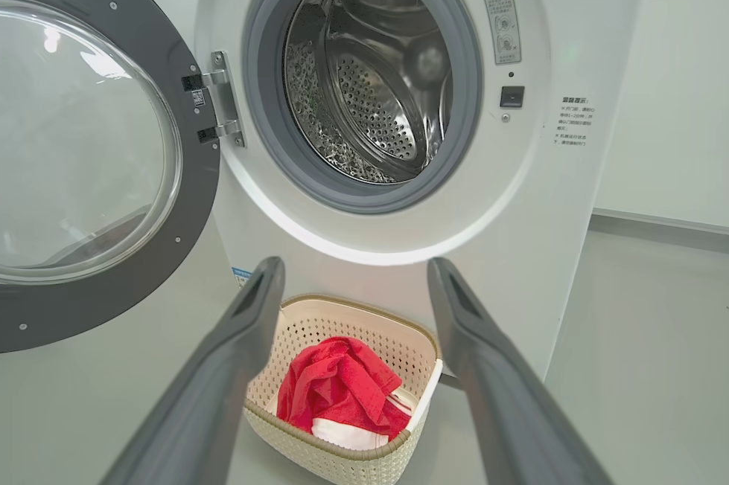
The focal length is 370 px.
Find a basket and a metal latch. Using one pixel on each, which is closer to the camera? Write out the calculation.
Basket: pixel (316, 318), depth ≈ 59.5 cm
Metal latch: pixel (217, 79), depth ≈ 48.0 cm
Compare the depths: 48.0 < 59.5
Closer to the camera: metal latch
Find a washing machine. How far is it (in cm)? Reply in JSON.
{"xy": [363, 107], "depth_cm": 77.7}
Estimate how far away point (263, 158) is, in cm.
53.6
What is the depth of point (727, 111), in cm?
65.7
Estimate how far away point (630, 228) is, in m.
0.90
